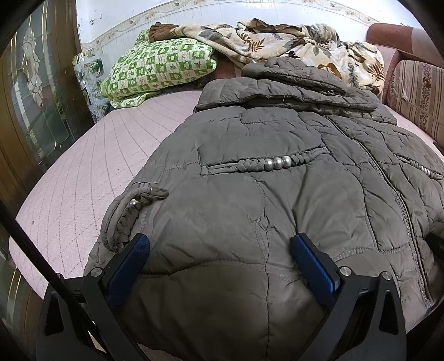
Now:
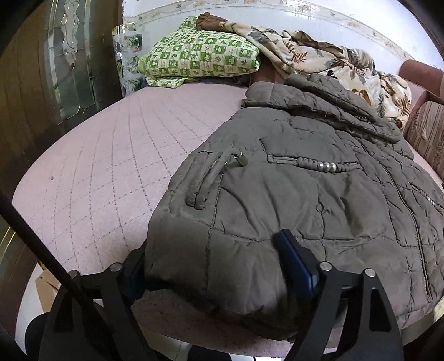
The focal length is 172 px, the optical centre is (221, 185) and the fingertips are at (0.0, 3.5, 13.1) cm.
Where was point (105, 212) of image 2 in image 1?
[70, 249]
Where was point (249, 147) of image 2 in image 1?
[182, 163]
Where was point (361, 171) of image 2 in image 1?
[328, 156]
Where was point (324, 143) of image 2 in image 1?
[279, 132]
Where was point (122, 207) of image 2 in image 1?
[81, 243]
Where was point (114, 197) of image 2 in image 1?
[75, 234]
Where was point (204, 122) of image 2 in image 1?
[156, 138]
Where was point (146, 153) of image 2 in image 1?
[101, 185]
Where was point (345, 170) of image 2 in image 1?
[304, 161]
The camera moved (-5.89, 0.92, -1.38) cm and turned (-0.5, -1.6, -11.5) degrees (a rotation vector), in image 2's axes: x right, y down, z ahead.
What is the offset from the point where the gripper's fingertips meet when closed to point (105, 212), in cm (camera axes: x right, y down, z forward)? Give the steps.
In image 1: (70, 249)
Lens distortion: too large to triangulate
Depth ≈ 14.4 cm
Right of the camera ≈ -11.7 cm
Down from the camera ≈ 2.7 cm
From the fingertips = (right, down, depth) - fingertips = (-11.7, 2.7, 14.4) - (0.0, 3.5, 13.1) = (-11.7, -0.8, 1.3) cm
Between the fingers? no
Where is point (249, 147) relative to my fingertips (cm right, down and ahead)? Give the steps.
In image 1: (182, 163)
Lens distortion: small
Without the rotation = (182, 163) rotated by (0.5, 1.6, 11.5) degrees = (192, 155)
Shift in x = 192 - 249 = -57 px
Pixels from centre = 192 - 221 = -29 px
Depth = (focal length × move right - pixels from centre × move ahead) / shift = (172 × (-5.89) - (-29) × (-1.38)) / (-57) = (-1013.08 - 40.02) / (-57) = -1053.1 / (-57) = 18.5 cm
Right of the camera ≈ 3.2 cm
Down from the camera ≈ -4.2 cm
From the fingertips = (right, down, depth) - fingertips = (3.2, -4.2, 18.5) - (0.0, 3.5, 13.1) = (3.2, -7.7, 5.4) cm
Between the fingers? no
